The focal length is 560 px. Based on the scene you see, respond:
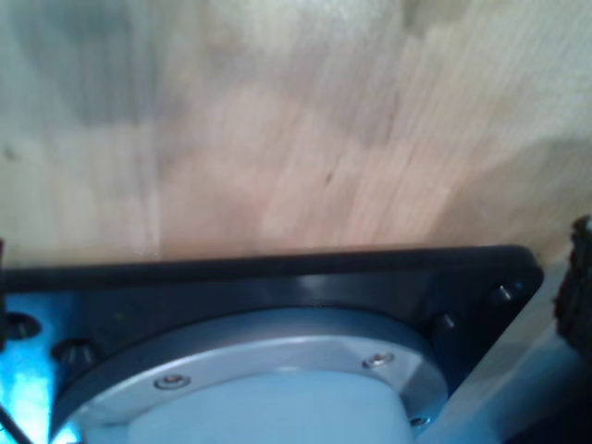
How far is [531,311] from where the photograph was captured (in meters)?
0.18

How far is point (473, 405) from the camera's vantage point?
0.773 feet

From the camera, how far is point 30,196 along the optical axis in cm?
10.7

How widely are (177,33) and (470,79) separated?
0.06 metres

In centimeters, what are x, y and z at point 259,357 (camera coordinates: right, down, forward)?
(-0.8, 3.2, 13.7)

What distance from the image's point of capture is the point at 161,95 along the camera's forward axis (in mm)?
97

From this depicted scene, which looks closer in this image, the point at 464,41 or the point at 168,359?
the point at 464,41

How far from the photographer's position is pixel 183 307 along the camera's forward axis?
133 mm

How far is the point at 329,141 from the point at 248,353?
0.06 meters

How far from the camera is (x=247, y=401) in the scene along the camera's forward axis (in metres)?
0.14

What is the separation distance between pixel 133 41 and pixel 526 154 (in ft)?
0.29

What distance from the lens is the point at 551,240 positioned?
15.5 centimetres

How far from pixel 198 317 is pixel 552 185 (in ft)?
0.30

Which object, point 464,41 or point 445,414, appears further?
point 445,414

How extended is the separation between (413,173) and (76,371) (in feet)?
0.31

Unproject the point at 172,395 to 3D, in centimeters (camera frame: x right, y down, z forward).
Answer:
(-3.0, 4.2, 14.0)

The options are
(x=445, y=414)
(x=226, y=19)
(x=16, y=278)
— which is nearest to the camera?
(x=226, y=19)

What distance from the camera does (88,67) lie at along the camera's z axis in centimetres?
9.0

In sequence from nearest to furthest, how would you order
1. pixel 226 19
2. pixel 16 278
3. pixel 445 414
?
pixel 226 19
pixel 16 278
pixel 445 414

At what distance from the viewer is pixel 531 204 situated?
141mm

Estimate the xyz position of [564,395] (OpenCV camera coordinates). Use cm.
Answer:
(11.8, 7.4, 24.7)

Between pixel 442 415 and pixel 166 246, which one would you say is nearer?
pixel 166 246

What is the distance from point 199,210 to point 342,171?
3.1 centimetres
